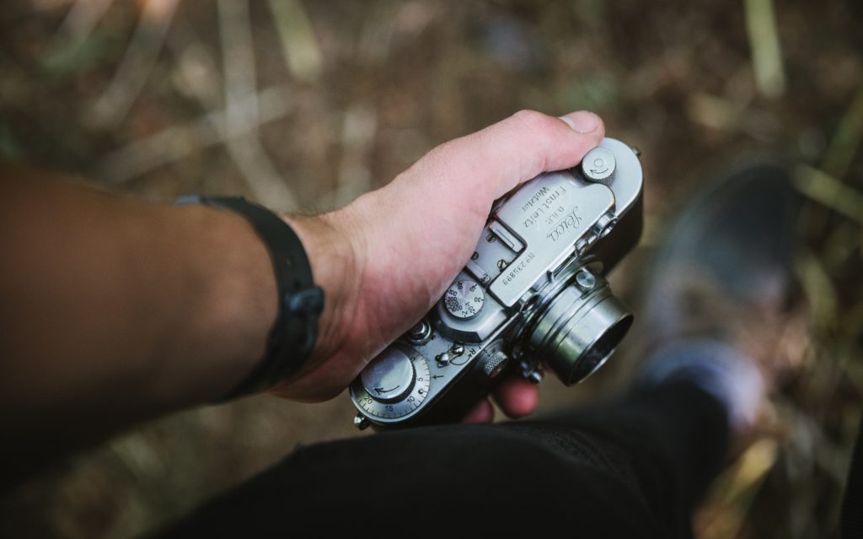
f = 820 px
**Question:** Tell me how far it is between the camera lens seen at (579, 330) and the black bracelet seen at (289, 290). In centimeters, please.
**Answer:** 10.3cm.

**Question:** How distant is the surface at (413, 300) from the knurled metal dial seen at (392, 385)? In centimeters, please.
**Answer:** 3.1cm.

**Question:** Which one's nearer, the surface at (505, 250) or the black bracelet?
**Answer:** The black bracelet.

